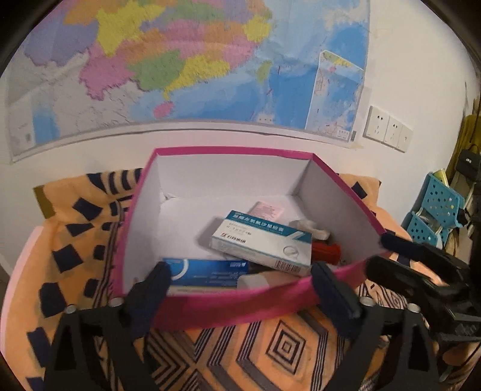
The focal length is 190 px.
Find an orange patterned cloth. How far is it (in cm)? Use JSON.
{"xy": [270, 354], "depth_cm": 15.8}
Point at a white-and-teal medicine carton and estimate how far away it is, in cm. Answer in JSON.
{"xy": [265, 240], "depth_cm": 21.5}
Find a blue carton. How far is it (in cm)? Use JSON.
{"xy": [207, 272], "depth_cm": 20.4}
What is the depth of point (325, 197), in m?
0.306
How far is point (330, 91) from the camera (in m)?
0.288
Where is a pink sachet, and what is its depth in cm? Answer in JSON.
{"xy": [266, 210], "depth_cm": 31.3}
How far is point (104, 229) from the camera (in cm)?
26.3
